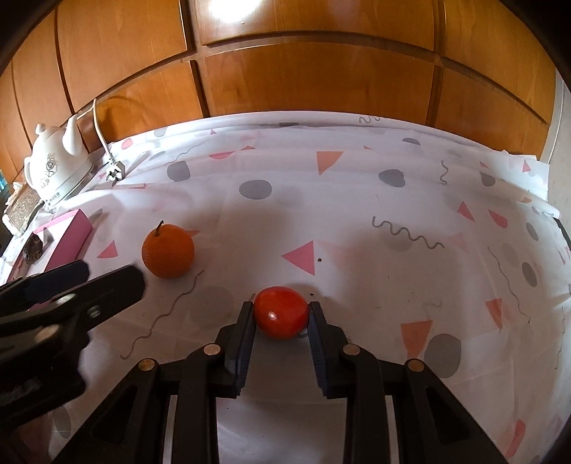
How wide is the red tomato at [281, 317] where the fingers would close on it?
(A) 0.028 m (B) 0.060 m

A

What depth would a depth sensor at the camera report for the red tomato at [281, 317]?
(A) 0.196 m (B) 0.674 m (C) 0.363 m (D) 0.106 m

D

